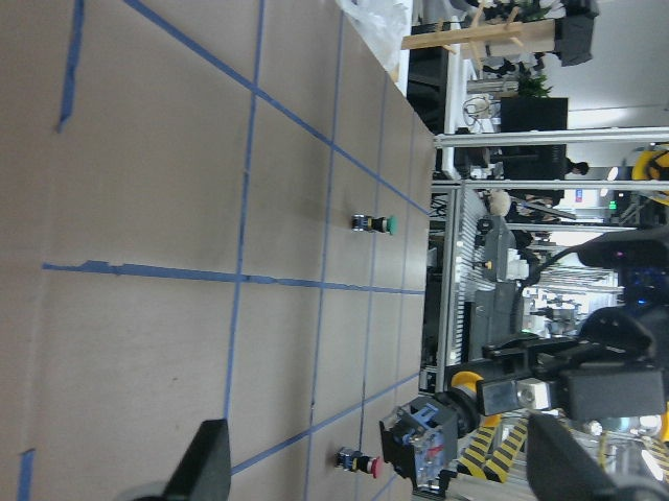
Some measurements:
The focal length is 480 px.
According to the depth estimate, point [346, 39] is 656 mm from the camera.
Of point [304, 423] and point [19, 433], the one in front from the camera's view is point [19, 433].
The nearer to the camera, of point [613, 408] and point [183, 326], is point [613, 408].
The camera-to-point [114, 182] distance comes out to 374 mm.
